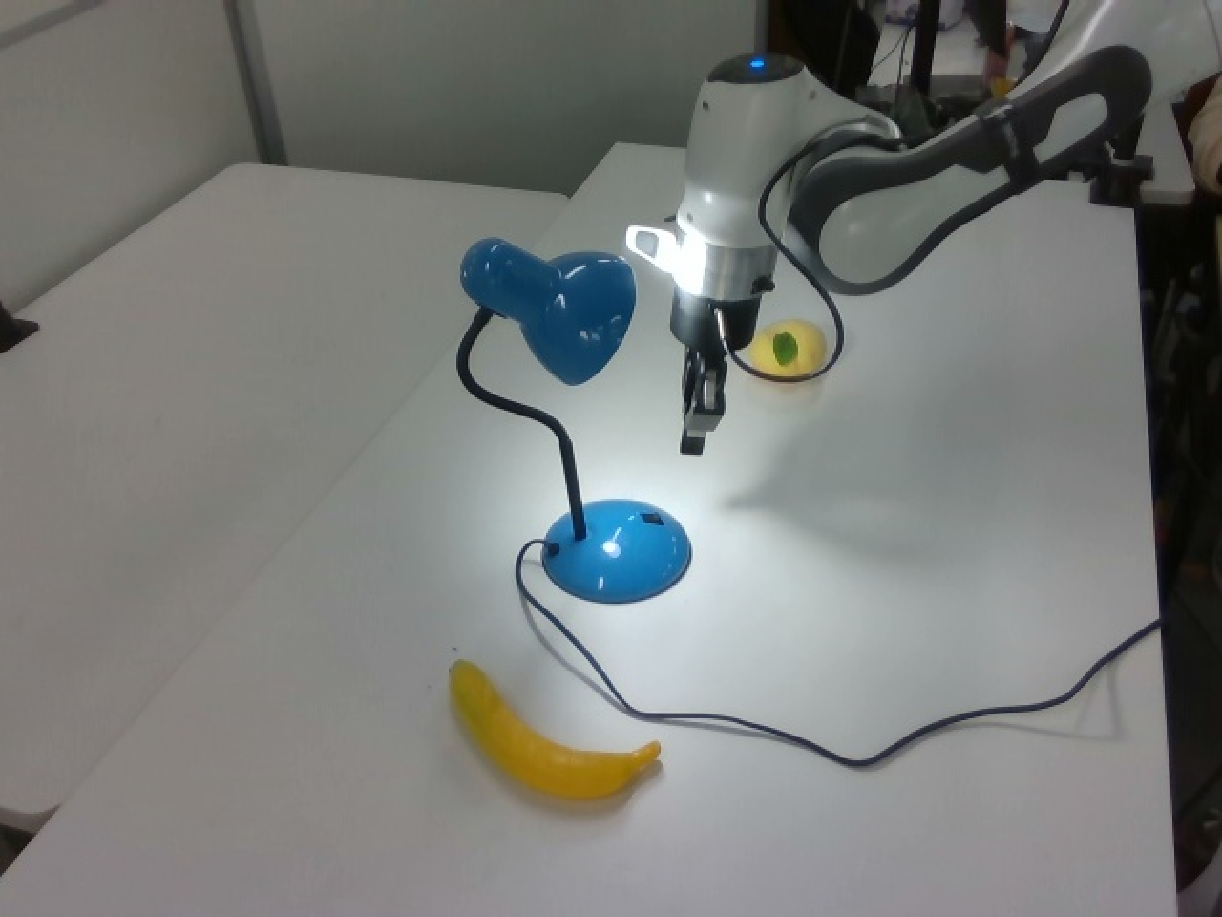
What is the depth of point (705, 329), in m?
0.97
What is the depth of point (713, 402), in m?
0.99
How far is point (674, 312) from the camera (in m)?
0.98
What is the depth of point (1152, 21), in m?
0.78
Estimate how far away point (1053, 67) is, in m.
0.78
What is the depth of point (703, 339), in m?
0.97
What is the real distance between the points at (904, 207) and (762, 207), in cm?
13.2
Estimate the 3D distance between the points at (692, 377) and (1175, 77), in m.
0.43
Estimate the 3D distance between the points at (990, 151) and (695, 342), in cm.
28.6
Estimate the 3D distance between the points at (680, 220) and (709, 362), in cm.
12.2
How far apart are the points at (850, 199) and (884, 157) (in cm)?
4.3
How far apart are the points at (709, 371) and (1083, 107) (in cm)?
35.3
